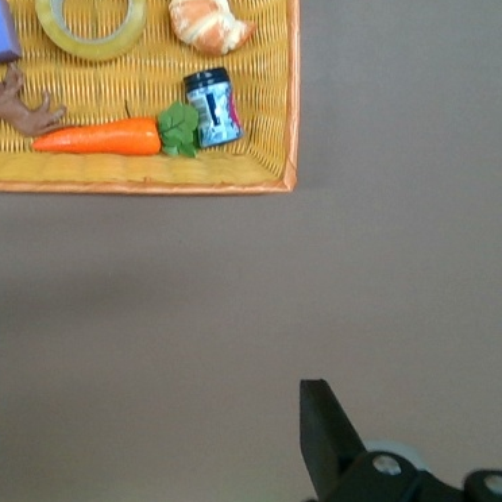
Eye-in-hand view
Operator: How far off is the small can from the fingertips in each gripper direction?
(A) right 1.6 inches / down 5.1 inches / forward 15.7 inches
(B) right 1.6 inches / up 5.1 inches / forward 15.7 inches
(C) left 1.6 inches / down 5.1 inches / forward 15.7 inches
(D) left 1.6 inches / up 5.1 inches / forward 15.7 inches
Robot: (B) right 1.6 inches / up 5.1 inches / forward 15.7 inches
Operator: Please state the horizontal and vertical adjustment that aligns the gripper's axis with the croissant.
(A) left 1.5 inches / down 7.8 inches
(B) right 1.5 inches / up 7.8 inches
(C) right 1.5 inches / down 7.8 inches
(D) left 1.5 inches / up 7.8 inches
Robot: (B) right 1.5 inches / up 7.8 inches
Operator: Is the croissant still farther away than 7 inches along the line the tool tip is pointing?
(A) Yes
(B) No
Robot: (A) Yes
